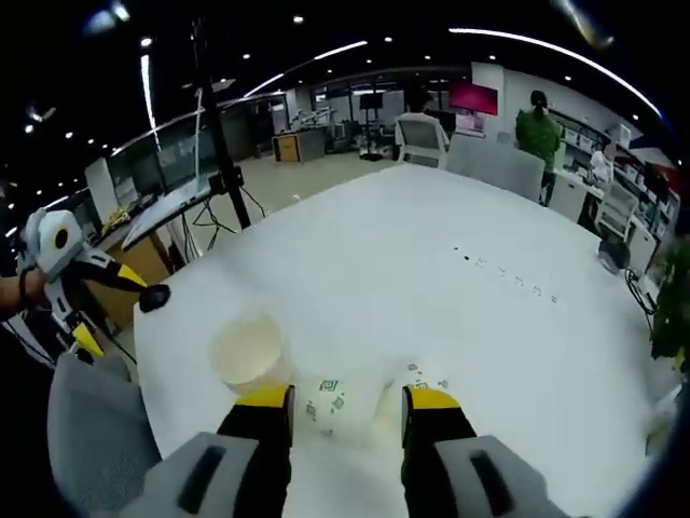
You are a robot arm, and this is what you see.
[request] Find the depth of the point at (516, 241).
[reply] 42.8 centimeters
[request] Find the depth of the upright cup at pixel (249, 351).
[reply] 16.5 centimeters
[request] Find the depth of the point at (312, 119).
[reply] 399.4 centimeters
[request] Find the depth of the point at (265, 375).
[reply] 15.1 centimeters
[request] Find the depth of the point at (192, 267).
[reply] 46.7 centimeters
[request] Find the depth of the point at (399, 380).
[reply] 18.0 centimeters
